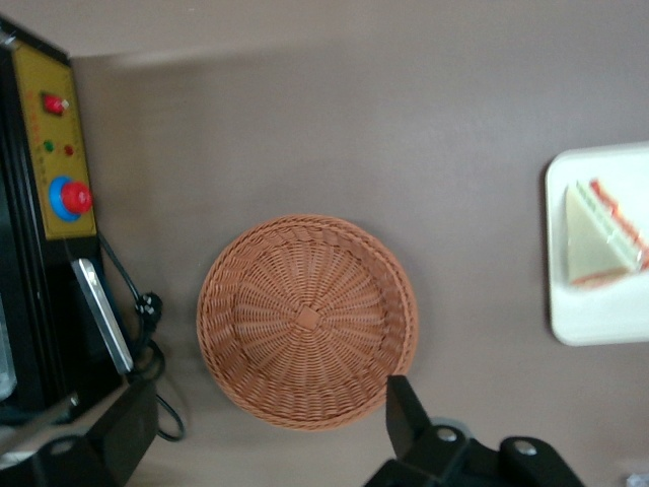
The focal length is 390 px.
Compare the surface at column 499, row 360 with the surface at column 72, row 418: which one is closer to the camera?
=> the surface at column 72, row 418
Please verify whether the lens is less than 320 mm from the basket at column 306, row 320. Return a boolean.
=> false
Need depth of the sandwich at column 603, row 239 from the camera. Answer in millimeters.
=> approximately 487 mm
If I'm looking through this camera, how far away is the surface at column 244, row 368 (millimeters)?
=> approximately 558 mm
